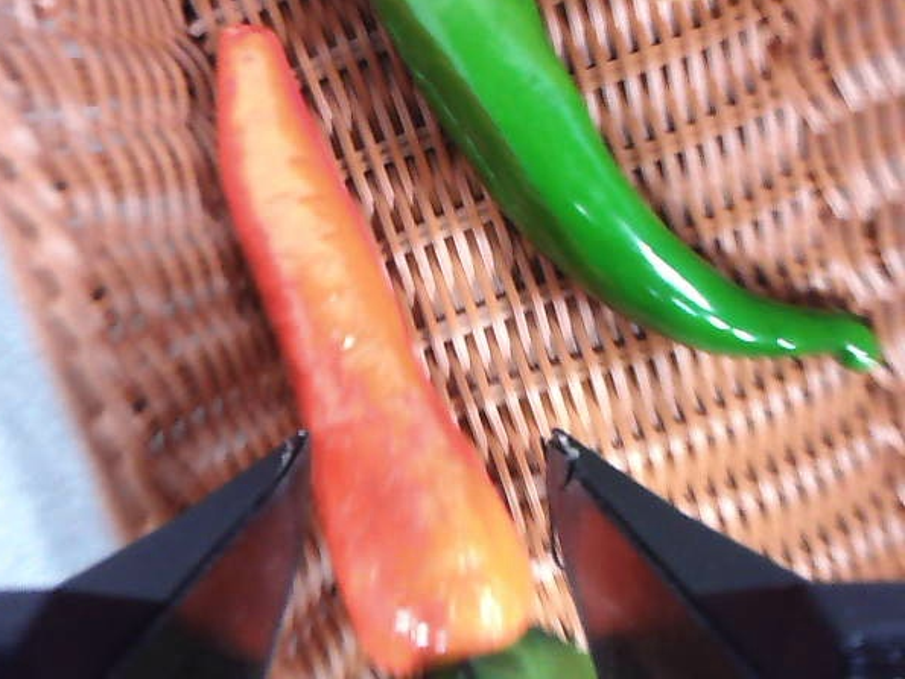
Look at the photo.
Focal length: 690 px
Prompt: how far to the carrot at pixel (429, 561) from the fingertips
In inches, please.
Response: 0.9 in

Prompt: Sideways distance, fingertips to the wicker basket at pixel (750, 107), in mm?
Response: right: 79 mm

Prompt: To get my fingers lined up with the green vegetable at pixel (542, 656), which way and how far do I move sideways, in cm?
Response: right: 2.3 cm

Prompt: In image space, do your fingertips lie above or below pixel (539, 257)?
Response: below

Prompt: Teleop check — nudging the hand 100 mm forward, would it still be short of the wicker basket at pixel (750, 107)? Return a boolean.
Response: false

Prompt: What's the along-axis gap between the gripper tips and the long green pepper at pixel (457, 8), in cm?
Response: 4.5 cm

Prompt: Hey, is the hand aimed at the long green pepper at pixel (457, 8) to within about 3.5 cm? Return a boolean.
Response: false

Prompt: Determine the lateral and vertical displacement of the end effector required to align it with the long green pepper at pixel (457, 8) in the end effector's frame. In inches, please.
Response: right: 0.2 in and up: 3.2 in

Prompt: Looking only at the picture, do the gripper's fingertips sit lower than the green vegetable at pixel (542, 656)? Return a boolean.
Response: false

